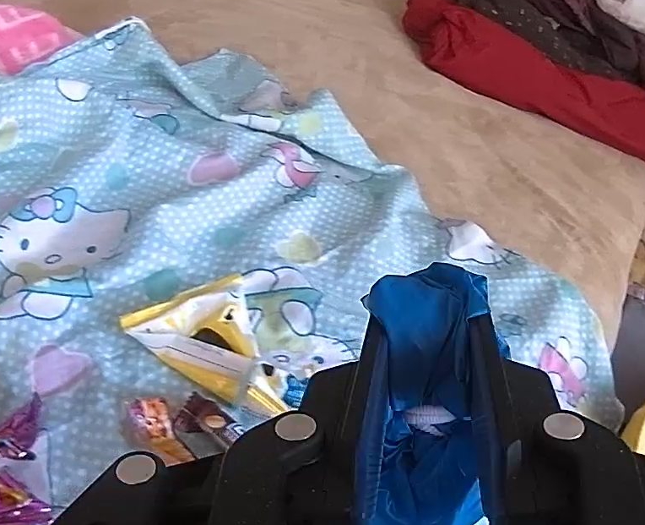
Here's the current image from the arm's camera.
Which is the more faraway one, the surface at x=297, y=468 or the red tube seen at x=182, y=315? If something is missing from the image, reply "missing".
missing

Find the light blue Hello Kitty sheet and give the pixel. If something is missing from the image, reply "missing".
x=2, y=193

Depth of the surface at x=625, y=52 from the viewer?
Approximately 734 millimetres.

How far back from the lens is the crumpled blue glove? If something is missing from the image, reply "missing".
Approximately 109 millimetres.

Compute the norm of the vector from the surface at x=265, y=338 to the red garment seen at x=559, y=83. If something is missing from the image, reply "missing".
Approximately 622 millimetres.

